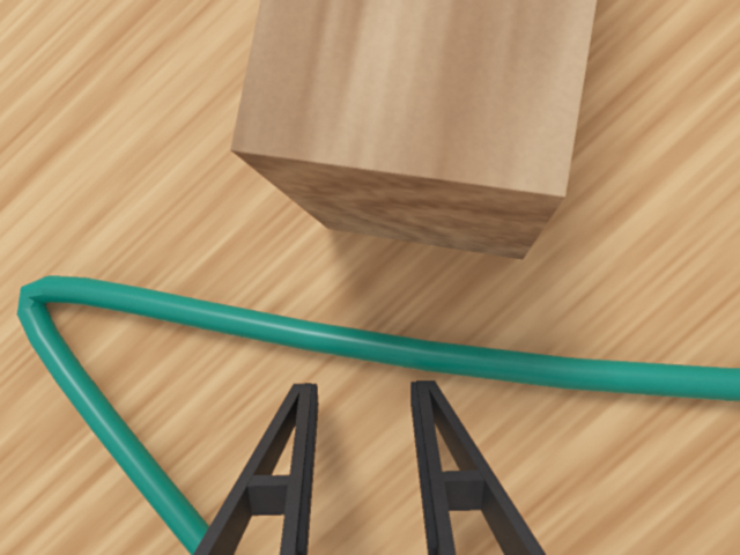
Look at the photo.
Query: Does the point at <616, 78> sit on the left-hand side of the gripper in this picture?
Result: no
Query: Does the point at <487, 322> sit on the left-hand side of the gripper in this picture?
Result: no
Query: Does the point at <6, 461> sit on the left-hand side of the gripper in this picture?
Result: yes
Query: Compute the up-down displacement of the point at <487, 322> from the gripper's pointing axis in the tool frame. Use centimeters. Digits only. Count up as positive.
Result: +0.8
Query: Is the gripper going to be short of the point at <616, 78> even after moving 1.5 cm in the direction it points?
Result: yes
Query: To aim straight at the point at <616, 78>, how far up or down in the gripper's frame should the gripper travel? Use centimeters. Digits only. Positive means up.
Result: +5.0
